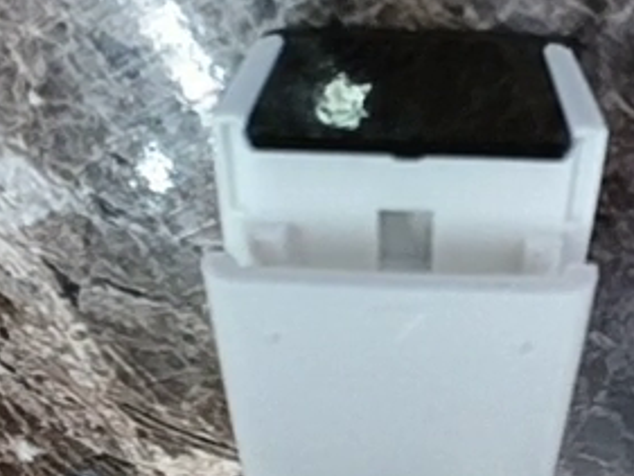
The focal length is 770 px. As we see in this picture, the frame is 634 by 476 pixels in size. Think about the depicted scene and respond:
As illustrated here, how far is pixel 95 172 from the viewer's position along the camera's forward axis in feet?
0.29

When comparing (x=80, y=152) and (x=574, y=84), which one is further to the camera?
(x=80, y=152)

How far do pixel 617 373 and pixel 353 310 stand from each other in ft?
0.16

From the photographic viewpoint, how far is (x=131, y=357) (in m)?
0.10

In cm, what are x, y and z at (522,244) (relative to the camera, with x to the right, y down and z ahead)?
(1.6, 0.1, 6.0)

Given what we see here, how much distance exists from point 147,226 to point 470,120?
0.148 feet

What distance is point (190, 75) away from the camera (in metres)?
0.08

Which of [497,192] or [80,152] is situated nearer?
[497,192]

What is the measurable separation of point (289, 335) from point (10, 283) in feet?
0.17

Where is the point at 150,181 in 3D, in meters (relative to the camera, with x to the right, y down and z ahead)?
(-0.019, -0.006, 0.087)

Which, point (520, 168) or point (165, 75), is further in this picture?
point (165, 75)

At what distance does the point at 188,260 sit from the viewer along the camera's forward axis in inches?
3.64

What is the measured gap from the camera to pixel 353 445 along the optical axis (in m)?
0.07

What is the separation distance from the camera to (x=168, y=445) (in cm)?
11.3

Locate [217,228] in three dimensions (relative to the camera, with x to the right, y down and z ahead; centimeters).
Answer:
(-1.1, -0.1, 8.9)

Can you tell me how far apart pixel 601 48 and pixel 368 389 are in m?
0.04

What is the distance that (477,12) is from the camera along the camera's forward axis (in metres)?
0.07

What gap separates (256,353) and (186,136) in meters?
0.03

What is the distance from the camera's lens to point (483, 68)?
6.7 centimetres

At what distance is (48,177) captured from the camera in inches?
3.48
